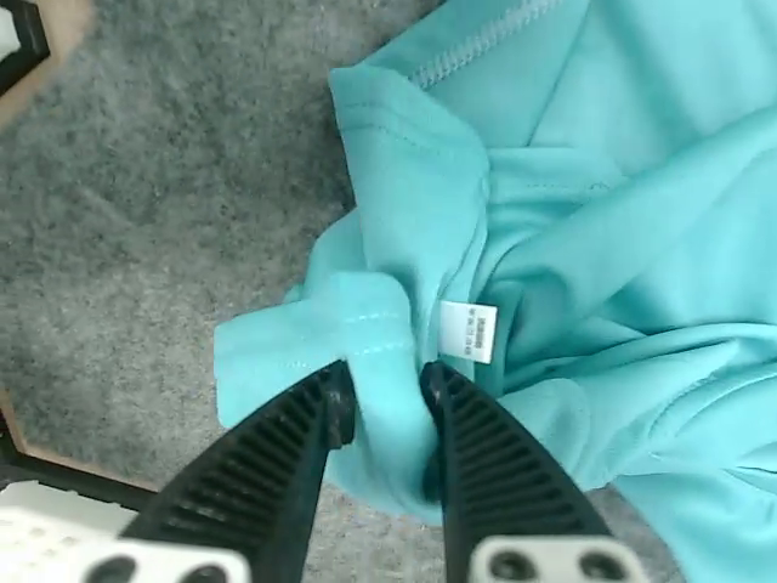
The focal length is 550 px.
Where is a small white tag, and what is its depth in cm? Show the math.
Pixel: (468, 324)
Endpoints: (463, 357), (469, 303)
Apparent span = √((469 − 463)² + (357 − 303)²) = 54 px
True span ≈ 1.5 cm
Depth = focal length × true span / apparent span = 550 × 1.5 / 54 = 15.3 cm
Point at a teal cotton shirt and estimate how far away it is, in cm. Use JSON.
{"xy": [562, 160], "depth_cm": 16.1}
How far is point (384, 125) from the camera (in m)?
0.138
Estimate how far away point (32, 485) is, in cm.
19.2
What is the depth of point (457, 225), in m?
0.144
